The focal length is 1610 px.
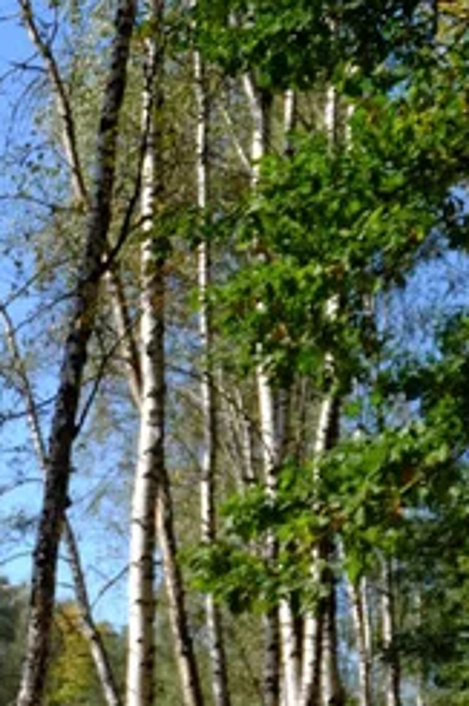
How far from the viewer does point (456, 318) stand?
957 centimetres

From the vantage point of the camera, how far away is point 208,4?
391 inches

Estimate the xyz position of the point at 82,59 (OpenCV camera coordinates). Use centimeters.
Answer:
(-163, -310, 1755)

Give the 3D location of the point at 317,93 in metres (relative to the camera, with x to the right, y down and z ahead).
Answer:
(1.08, -3.37, 21.77)

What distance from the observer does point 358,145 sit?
367 inches

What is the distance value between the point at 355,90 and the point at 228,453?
19.1 m

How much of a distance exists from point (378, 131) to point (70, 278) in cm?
502

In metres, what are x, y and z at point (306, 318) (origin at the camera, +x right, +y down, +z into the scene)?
(0.42, -0.20, 9.59)

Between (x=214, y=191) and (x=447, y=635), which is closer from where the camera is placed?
(x=214, y=191)

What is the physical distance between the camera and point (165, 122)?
13.1 m

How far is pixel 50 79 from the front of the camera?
46.1 ft

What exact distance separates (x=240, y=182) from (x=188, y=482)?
37.3 feet

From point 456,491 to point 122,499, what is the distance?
1986cm

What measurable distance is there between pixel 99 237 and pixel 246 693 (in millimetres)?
31137

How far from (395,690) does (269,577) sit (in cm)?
2468

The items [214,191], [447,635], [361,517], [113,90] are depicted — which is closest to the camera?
[361,517]

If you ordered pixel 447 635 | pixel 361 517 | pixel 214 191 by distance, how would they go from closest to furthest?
pixel 361 517
pixel 214 191
pixel 447 635

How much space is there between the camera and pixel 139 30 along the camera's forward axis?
1108 cm

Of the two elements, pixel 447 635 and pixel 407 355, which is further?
pixel 447 635

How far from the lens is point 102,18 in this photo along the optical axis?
1694cm

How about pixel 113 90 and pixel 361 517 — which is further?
pixel 113 90

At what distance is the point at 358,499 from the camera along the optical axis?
864 centimetres

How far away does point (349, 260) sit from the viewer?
368 inches
